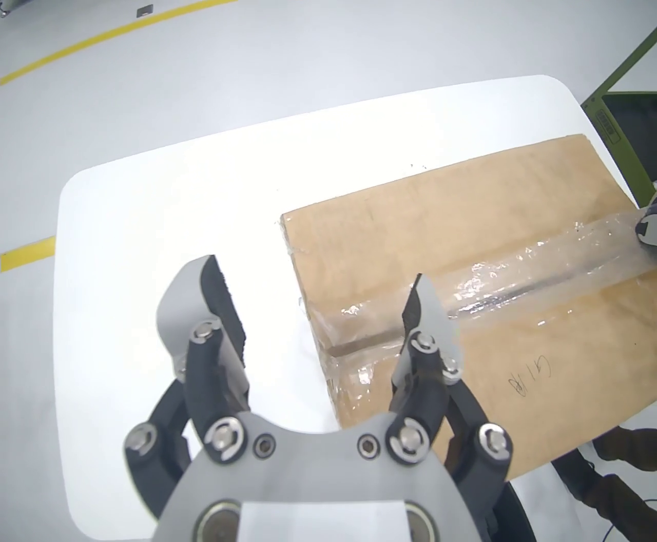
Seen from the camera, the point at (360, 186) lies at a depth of 15.5 in.
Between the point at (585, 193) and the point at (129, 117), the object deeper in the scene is the point at (129, 117).
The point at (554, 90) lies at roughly 16.8 in from the camera.
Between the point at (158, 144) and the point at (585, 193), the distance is 58.8 in.
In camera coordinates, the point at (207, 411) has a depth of 2.5 in.
